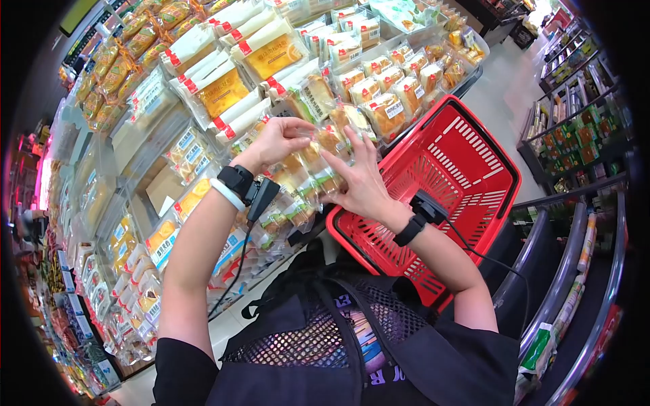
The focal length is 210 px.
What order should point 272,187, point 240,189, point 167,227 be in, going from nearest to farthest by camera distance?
point 240,189 < point 272,187 < point 167,227

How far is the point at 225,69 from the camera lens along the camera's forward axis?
31.3 cm

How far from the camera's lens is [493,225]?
0.376 metres

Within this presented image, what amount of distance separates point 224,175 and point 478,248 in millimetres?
527

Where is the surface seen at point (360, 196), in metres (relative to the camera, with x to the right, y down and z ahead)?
(0.057, -0.004, 0.327)

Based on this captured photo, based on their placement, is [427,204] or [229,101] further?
[229,101]

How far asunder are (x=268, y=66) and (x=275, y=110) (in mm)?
100

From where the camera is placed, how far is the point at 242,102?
0.364 meters

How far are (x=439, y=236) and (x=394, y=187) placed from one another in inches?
14.20

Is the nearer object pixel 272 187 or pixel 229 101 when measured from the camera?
pixel 272 187

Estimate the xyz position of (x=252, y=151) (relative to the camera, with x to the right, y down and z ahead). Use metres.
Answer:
(-0.103, -0.068, 0.280)

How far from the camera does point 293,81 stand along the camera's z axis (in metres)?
0.372

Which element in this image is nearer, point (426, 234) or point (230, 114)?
point (426, 234)

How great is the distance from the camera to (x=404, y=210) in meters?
0.319

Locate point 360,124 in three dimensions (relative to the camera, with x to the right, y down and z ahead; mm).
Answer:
(73, -152, 400)

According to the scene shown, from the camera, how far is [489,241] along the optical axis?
14.28 inches

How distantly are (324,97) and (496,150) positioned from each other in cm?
46.2

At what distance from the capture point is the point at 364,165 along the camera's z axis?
332 mm

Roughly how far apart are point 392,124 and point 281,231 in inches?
13.45

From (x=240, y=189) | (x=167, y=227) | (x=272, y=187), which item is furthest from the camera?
(x=167, y=227)

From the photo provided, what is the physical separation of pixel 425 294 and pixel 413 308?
0.122 meters

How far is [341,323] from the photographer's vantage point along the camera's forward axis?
21.8 cm

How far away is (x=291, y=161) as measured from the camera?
0.362m
